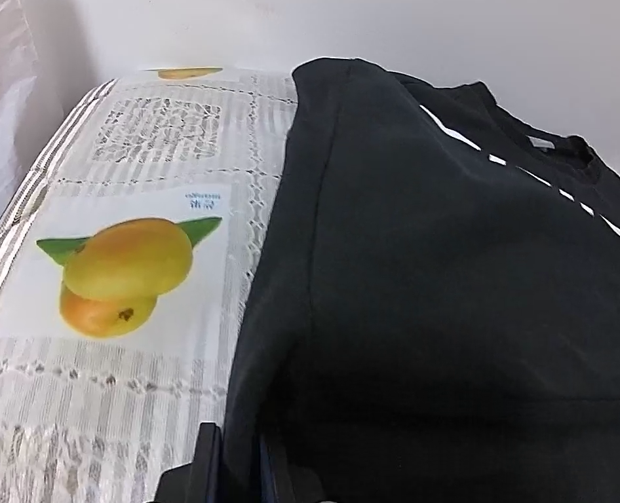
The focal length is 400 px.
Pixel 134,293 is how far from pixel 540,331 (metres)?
0.178 metres

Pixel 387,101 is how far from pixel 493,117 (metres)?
0.182 metres

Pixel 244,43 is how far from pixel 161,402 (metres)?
0.324 metres

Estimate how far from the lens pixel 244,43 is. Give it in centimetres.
33.4 centimetres

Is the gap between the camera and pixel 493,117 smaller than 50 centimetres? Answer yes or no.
yes

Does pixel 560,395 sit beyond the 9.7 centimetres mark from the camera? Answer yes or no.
yes

